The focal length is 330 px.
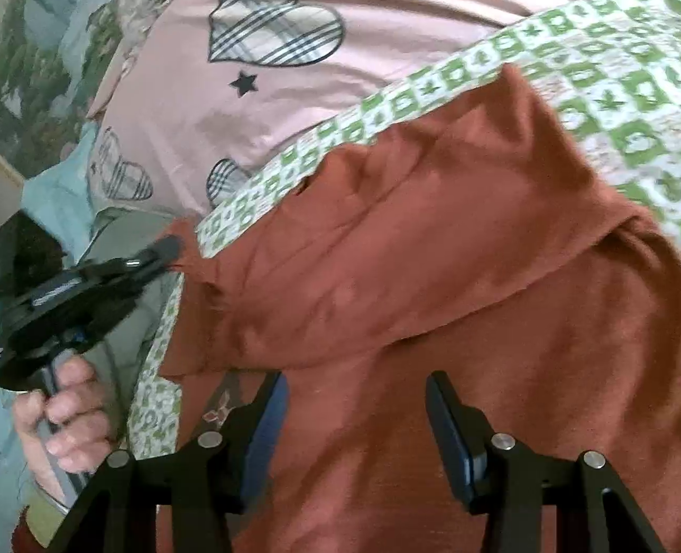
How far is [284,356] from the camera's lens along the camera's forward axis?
0.286 metres

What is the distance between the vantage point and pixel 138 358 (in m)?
0.560

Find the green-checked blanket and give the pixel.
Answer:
[675, 104]

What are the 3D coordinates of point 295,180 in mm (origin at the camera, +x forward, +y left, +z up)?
(463, 66, 142)

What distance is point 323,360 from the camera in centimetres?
25.6

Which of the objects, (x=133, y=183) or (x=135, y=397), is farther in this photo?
(x=133, y=183)

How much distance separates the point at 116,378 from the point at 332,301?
0.526m

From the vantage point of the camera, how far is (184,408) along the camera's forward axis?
0.349 m

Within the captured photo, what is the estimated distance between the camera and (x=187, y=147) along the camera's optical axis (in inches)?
20.59

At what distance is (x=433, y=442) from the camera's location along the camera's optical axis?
15.1 centimetres

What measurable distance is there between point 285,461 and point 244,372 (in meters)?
0.117

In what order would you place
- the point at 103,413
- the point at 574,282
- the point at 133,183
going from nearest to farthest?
the point at 574,282, the point at 103,413, the point at 133,183

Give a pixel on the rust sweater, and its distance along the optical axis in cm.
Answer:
(465, 316), 18.4 cm

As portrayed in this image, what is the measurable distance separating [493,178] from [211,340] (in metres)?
0.364

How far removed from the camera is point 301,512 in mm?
175

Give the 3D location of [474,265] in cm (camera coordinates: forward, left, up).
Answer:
(20.0, -8.7, 0.8)

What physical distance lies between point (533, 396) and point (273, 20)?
50.7cm

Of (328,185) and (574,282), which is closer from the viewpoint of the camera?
(574,282)

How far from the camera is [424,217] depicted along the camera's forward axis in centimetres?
25.9
